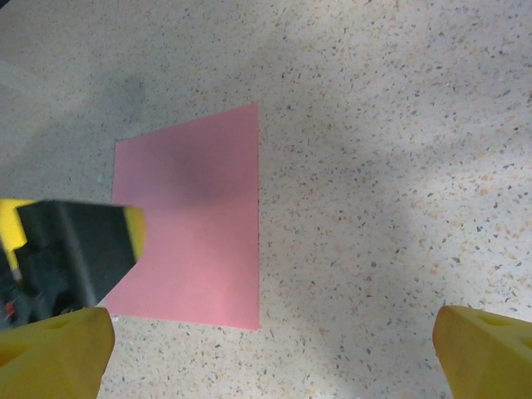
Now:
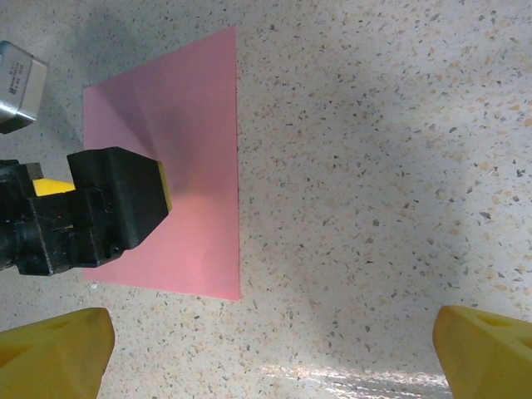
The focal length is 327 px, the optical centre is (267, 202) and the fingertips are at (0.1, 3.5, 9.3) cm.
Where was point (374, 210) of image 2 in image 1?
[372, 254]
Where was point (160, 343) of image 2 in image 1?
[181, 371]
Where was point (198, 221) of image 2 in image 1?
[221, 261]
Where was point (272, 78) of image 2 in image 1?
[288, 146]
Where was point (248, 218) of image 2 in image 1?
[267, 259]
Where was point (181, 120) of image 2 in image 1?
[208, 174]
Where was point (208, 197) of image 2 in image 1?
[231, 240]
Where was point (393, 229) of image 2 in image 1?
[387, 270]
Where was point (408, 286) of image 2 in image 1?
[400, 315]
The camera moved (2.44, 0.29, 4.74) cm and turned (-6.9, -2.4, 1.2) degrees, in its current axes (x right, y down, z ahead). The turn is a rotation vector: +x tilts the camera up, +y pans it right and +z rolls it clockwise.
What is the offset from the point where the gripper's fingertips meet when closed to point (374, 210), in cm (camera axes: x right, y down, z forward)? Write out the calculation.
Match in image 1: (372, 254)
Lens distortion: small
Without the rotation = (372, 254) rotated by (6.9, 2.4, -1.2) degrees = (387, 212)
Disparity in x = 387 − 374 = 13 px
Pixels from centre = 387 − 267 = 120 px
Depth = (focal length × move right − pixels from centre × move ahead) ÷ disparity = (327 × 2.44 − 120 × 4.74) ÷ 13 = (797.88 − 568.8) ÷ 13 = 229.08 ÷ 13 = 17.6 cm
Right of the camera = (x − centre x) × depth ÷ focal length = (374 − 267) × 17.6 ÷ 327 = 5.8 cm
Down from the camera = (y − centre y) × depth ÷ focal length = (210 − 202) × 17.6 ÷ 327 = 0.4 cm
Offset = (right, down, depth) − fingertips = (5.8, 0.4, 17.6) − (0.1, 3.5, 9.3) = (5.7, -3.1, 8.3) cm
Between the fingers? no
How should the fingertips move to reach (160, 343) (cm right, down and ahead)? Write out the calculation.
Match in image 1: (181, 371)
Lens distortion: small
Without the rotation = (181, 371) rotated by (6.9, 2.4, -1.2) degrees = (202, 324)
Disparity in x = 202 − 160 = 42 px
Pixels from centre = 202 − 267 = -65 px
Depth = (focal length × move right − pixels from centre × move ahead) ÷ disparity = (327 × 2.44 − (-65) × 4.74) ÷ 42 = (797.88 − (-308.1)) ÷ 42 = 1105.98 ÷ 42 = 26.3 cm
Right of the camera = (x − centre x) × depth ÷ focal length = (160 − 267) × 26.3 ÷ 327 = -8.6 cm
Down from the camera = (y − centre y) × depth ÷ focal length = (343 − 202) × 26.3 ÷ 327 = 11.3 cm
Offset = (right, down, depth) − fingertips = (-8.6, 11.3, 26.3) − (0.1, 3.5, 9.3) = (-8.7, 7.8, 17.0) cm
Between the fingers? no
